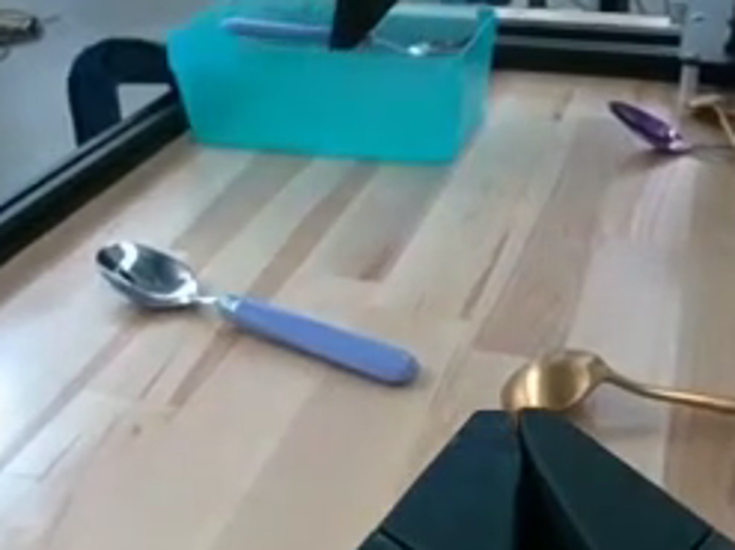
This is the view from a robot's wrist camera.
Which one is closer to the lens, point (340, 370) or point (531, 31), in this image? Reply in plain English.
Point (340, 370), by the look of it.
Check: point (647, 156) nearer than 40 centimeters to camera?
no
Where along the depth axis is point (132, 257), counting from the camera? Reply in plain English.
I'd estimate 45.0 centimeters.
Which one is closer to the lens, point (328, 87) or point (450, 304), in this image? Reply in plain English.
Point (450, 304), it seems.
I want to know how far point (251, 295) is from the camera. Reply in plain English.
Estimated at 44.7 centimeters.
